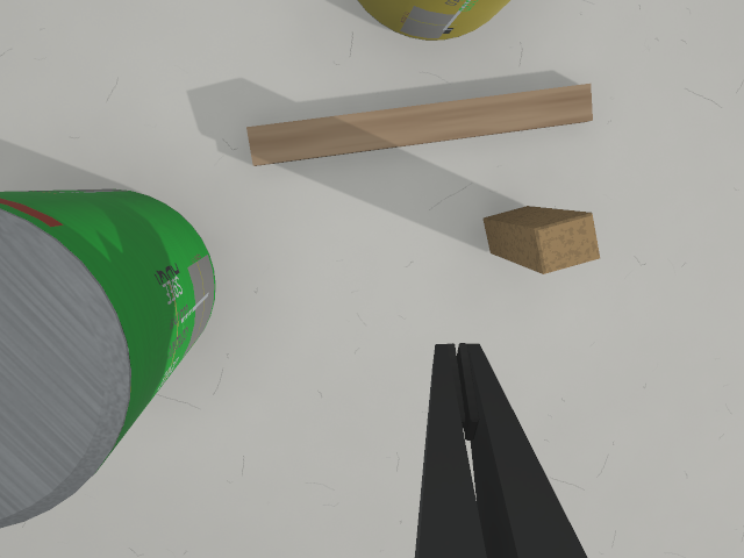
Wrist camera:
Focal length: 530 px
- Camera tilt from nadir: 12°
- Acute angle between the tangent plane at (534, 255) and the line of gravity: 1°
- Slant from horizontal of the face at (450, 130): 0°
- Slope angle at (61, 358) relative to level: 0°
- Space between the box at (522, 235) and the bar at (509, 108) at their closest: 3.1 cm
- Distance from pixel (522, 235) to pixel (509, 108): 6.0 cm
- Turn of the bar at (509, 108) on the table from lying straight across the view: 8°
